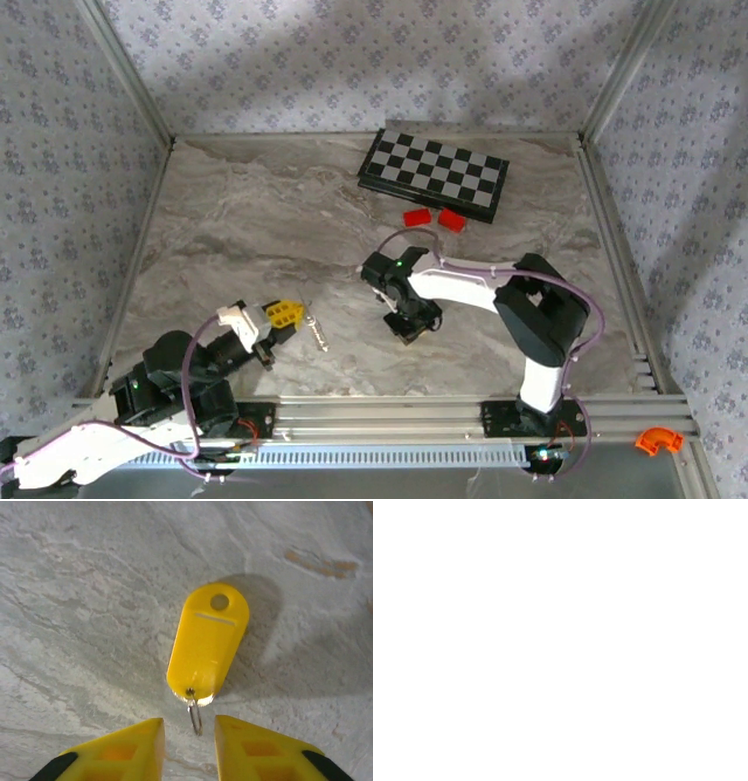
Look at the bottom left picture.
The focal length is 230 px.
Side to side, the width of the yellow key tag at (208, 644) is about 2 centimetres.
From where the picture was taken, the yellow key tag at (208, 644) is about 8 centimetres away.
